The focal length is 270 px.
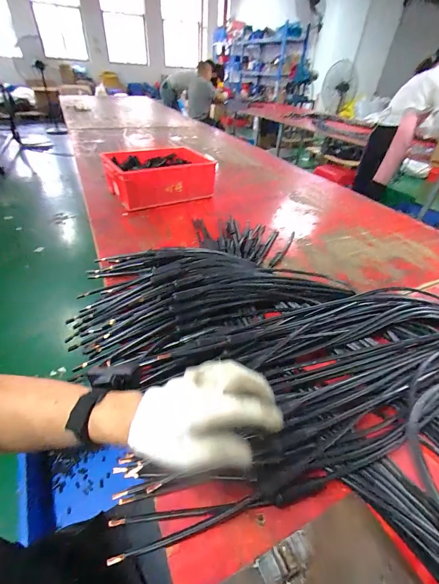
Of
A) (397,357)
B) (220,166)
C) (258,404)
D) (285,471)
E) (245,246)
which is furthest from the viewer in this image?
(220,166)

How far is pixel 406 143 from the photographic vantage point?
213.9 cm

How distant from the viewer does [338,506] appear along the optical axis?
37.4cm

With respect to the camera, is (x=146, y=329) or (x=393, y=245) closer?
(x=146, y=329)

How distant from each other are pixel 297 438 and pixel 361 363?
0.220 meters

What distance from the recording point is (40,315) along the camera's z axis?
1.855m

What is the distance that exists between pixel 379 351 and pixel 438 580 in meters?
0.327

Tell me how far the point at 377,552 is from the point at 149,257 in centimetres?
69.6

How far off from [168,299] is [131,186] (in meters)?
0.668

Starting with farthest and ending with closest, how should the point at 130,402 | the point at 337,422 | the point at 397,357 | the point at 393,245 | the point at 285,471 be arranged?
the point at 393,245 → the point at 397,357 → the point at 337,422 → the point at 285,471 → the point at 130,402

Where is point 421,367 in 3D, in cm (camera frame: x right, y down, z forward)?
(38.0, 14.2, 51.7)

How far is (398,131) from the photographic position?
2.064 meters

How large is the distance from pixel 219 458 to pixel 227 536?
15.3cm

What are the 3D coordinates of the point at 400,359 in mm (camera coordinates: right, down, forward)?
(354, 133, 537)

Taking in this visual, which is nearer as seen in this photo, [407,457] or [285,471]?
[285,471]

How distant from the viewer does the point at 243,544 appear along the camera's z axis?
1.127 feet

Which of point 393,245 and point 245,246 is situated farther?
point 393,245

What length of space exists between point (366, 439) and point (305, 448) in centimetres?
10.5

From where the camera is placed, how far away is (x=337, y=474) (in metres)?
0.390

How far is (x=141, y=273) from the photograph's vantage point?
737mm

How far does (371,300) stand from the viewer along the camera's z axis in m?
0.630

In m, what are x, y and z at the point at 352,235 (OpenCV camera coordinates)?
(0.488, -0.208, 1.007)

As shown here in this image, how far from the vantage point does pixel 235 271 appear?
0.690 metres
